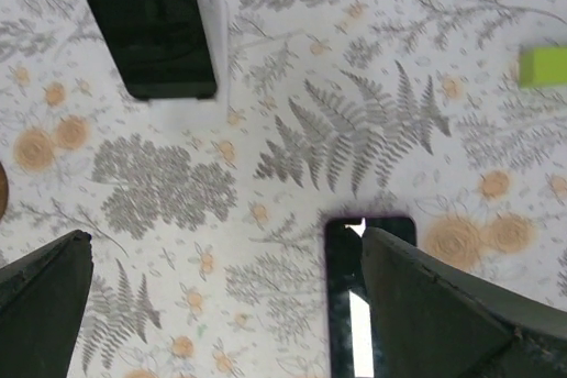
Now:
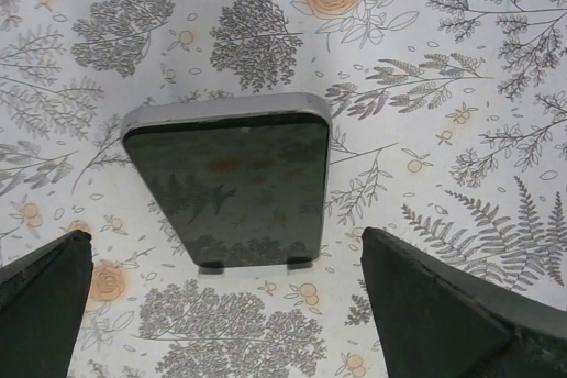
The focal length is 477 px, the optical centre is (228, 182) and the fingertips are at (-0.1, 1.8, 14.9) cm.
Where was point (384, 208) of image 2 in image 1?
[291, 83]
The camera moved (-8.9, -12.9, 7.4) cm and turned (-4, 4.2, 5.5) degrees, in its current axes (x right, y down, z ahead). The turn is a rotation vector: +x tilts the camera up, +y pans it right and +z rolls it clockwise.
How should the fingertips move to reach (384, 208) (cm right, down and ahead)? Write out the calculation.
In image 1: (291, 83)
Lens distortion: small
Without the rotation = (291, 83) rotated by (4, -4.2, -5.5) degrees = (245, 44)
Shift in y = 44 - 208 = -164 px
Pixels from centre = 44 - 182 = -138 px
Depth = (focal length * move down - pixels from centre * move ahead) / shift = (477 * (-12.9) - (-138) * 7.4) / (-164) = (-6153.3 - (-1021.2)) / (-164) = -5132.1 / (-164) = 31.3 cm
Right of the camera = (x - centre x) * depth / focal length = (384 - 228) * 31.3 / 477 = 10.2 cm
Down from the camera = (y - centre y) * depth / focal length = (208 - 182) * 31.3 / 477 = 1.7 cm
Offset = (right, down, depth) - fingertips = (10.2, 1.7, 31.3) - (-0.1, 1.8, 14.9) = (10.3, -0.1, 16.4) cm
Is that point where the fingertips would close? no
